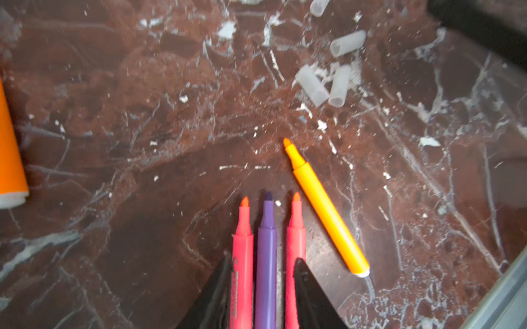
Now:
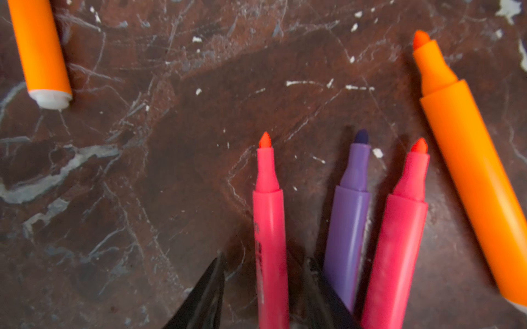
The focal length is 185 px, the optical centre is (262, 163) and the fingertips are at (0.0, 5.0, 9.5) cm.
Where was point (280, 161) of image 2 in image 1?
[220, 218]
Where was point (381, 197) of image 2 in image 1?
[283, 230]
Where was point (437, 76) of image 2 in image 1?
[297, 161]
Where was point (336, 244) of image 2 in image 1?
[262, 267]
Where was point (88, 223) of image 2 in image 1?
[37, 313]
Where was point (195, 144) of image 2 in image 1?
[154, 217]
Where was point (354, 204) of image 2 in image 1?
[269, 237]
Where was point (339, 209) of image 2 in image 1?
[261, 242]
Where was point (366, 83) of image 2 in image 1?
[265, 164]
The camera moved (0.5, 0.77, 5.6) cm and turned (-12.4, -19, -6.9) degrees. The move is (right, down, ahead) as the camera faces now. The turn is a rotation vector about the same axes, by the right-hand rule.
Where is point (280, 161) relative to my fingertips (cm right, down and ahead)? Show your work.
Match in image 1: (220, 218)
Lens distortion: small, but non-square pixels can throw off triangulation
Depth ≈ 9.7 cm
Right of the camera = (x - centre x) * depth / focal length = (280 - 262) * 9.7 / 185 = 0.9 cm
Down from the camera = (y - centre y) * depth / focal length = (161 - 163) * 9.7 / 185 = -0.1 cm
From the fingertips = (right, down, depth) - fingertips = (0.9, -0.1, 9.7) - (0.0, 5.0, 9.5) = (0.9, -5.1, 0.2) cm
Between the fingers? no
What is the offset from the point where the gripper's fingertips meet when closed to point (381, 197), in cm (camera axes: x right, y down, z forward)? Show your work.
Match in image 1: (283, 230)
Lens distortion: small
Without the rotation = (283, 230) rotated by (12.4, 19, 6.9) degrees = (341, 197)
Shift in x = 341 - 381 = -40 px
Pixels from centre = 341 - 262 = 79 px
Depth = (focal length * move right - pixels from centre * move ahead) / shift = (185 * 0.5 - 79 * 5.6) / (-40) = (92.5 - 442.4) / (-40) = -349.9 / (-40) = 8.7 cm
Right of the camera = (x - centre x) * depth / focal length = (381 - 262) * 8.7 / 185 = 5.6 cm
Down from the camera = (y - centre y) * depth / focal length = (197 - 163) * 8.7 / 185 = 1.6 cm
From the fingertips = (right, down, depth) - fingertips = (5.6, 1.6, 8.7) - (0.0, 5.0, 9.5) = (5.6, -3.4, -0.8) cm
Between the fingers? no
